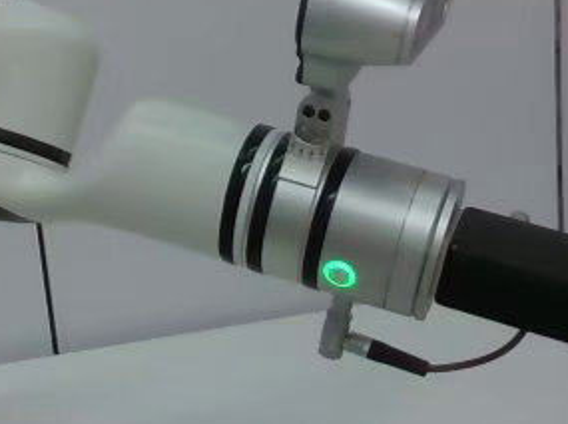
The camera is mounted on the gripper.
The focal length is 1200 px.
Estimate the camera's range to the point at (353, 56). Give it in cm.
41.9
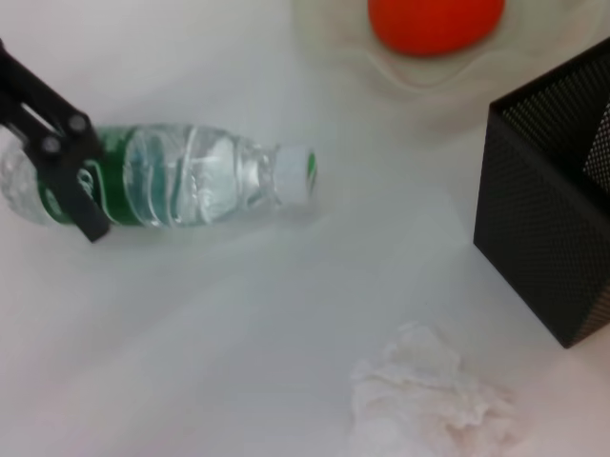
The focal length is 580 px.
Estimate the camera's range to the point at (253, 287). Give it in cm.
31.8
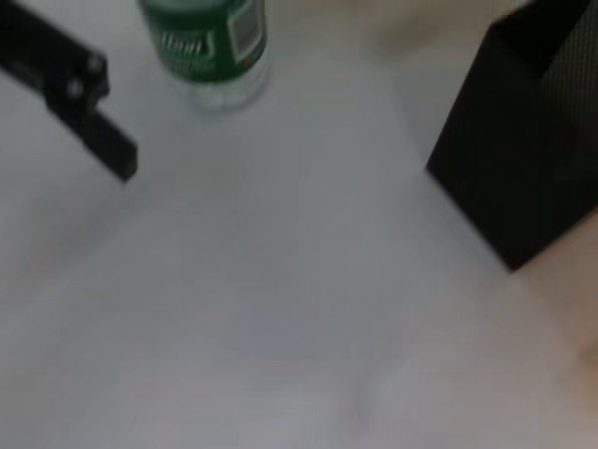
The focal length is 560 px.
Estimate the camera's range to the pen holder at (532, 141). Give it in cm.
21.3
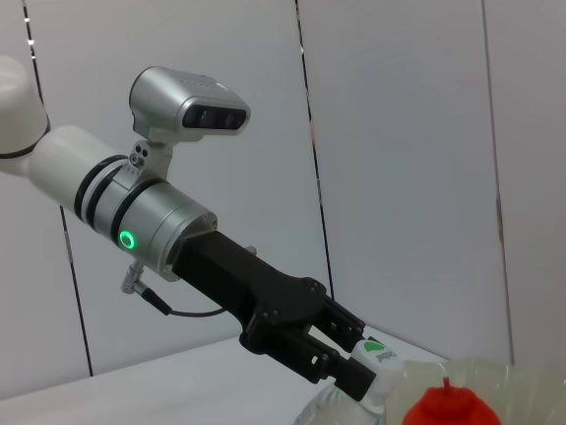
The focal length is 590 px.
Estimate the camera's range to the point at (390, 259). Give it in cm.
84.5
